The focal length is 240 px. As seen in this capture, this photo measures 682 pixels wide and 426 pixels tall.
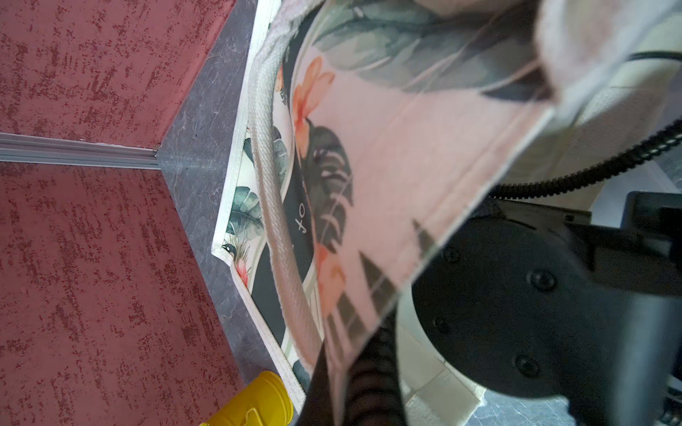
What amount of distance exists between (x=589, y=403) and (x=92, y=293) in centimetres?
63.7

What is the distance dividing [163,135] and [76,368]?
47.0 cm

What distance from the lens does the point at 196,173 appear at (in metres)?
0.51

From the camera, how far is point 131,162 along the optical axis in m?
0.58

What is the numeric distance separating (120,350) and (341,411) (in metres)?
0.56

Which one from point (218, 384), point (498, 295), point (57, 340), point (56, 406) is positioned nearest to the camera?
point (498, 295)

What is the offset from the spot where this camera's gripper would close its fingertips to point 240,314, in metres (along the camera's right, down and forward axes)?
(-0.194, 0.141, 0.377)

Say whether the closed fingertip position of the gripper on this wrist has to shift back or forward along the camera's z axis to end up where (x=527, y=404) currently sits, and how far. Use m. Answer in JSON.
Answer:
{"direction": "forward", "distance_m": 0.147}

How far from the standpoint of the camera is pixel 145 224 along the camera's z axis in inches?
21.69

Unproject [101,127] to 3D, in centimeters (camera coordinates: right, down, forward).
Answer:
(-50.4, -16.6, 50.9)

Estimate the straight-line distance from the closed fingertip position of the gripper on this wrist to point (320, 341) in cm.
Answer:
2.4

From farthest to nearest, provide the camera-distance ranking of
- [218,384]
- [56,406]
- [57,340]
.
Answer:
[218,384] > [57,340] > [56,406]

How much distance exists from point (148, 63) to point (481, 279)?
61.3 cm

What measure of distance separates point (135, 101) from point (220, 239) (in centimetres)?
37.4

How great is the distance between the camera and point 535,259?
7.8 cm

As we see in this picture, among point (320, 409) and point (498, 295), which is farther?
point (498, 295)

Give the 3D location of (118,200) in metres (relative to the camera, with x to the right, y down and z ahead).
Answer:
(-0.493, -0.023, 0.535)

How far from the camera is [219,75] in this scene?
446 millimetres

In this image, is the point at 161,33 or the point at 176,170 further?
the point at 176,170

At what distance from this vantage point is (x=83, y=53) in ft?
1.27

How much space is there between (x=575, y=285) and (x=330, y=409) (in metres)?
0.08

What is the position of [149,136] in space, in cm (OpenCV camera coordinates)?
(-46.2, -17.1, 58.3)

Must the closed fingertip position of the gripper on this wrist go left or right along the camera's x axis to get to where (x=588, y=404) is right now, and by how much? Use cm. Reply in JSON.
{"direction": "right", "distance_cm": 7.6}

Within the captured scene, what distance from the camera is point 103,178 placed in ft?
1.75

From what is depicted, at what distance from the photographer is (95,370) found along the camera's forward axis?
38.8 centimetres

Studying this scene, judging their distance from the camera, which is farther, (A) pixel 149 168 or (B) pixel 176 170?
(A) pixel 149 168

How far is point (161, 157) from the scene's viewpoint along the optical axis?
1.901ft
